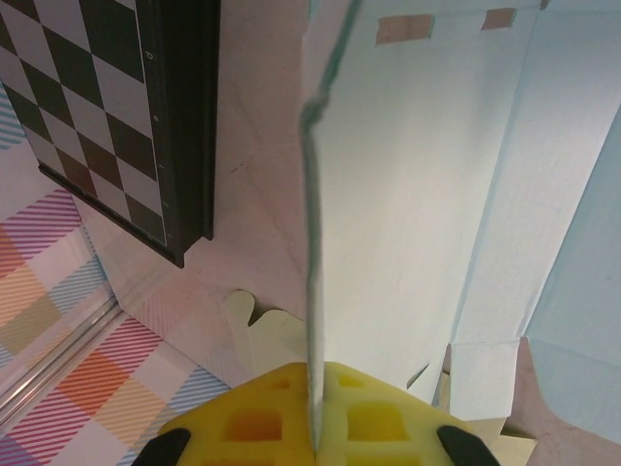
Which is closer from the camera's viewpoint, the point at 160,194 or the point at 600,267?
the point at 600,267

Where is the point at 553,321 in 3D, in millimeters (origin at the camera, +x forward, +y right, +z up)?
(183, 113, -41)

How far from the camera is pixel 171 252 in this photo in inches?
13.42

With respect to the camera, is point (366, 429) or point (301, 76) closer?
point (366, 429)

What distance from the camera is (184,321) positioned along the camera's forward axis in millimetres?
584

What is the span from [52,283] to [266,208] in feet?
1.56

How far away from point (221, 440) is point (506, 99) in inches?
5.26

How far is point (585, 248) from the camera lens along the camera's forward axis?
0.525 ft

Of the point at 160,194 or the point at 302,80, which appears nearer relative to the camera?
the point at 302,80

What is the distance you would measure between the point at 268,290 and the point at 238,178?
0.13 m

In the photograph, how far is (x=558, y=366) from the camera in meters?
0.19

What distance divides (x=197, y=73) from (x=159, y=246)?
17.2 centimetres

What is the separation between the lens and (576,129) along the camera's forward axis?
0.452ft

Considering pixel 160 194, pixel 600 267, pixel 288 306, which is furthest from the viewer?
pixel 288 306

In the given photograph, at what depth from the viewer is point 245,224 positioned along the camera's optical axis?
13.10 inches

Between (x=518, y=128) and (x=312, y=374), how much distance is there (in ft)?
0.39

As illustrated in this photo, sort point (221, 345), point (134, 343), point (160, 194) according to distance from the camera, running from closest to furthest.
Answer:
point (160, 194) → point (221, 345) → point (134, 343)

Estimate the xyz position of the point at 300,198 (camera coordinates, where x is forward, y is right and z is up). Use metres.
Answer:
(0.275, -0.007, 0.024)

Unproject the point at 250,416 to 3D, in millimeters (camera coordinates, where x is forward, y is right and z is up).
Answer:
(70, -11, -33)

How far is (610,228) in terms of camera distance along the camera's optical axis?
0.15 metres

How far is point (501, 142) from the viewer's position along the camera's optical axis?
14.3 centimetres

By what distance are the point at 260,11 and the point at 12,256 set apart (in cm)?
49.4

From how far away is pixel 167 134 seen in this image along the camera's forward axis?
9.31 inches
